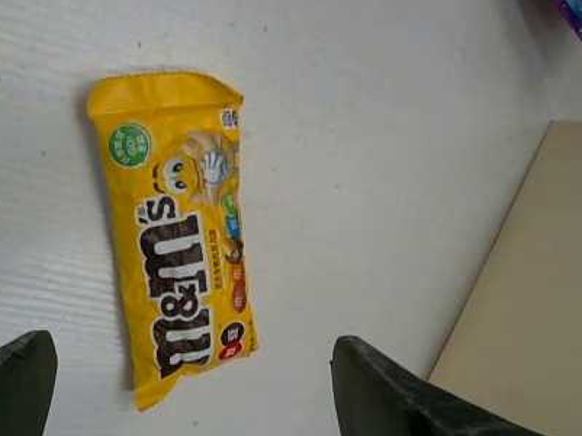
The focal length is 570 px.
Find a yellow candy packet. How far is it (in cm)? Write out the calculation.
Location: (166, 124)
Edges: (159, 73), (208, 368)
Apparent size = sqrt((208 - 159)**2 + (368 - 73)**2) = 299 px
Real size ~ 12.6 cm
Distance from the camera = focal length * real size / apparent size = 570 * 12.6 / 299 = 24.0 cm
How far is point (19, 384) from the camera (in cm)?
12.5
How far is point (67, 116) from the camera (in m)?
0.215
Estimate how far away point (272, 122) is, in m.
0.255
